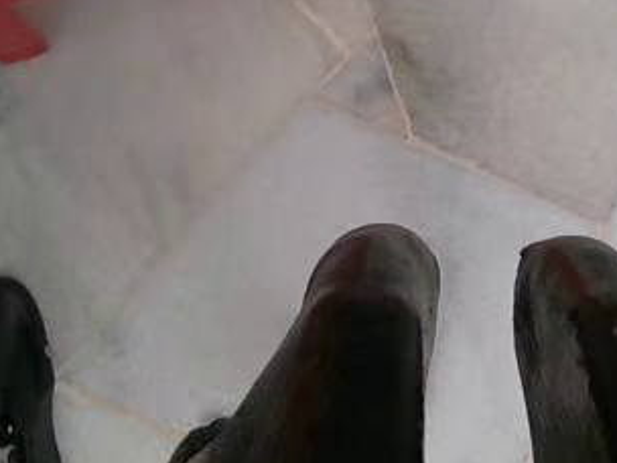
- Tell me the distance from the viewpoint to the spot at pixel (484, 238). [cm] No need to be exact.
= 64
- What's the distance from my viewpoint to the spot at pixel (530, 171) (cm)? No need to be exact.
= 63
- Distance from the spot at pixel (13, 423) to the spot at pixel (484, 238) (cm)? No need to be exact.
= 38
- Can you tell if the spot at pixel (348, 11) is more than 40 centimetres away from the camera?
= Yes.
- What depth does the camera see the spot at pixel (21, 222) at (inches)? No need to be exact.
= 26
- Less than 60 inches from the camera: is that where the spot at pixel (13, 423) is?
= Yes.
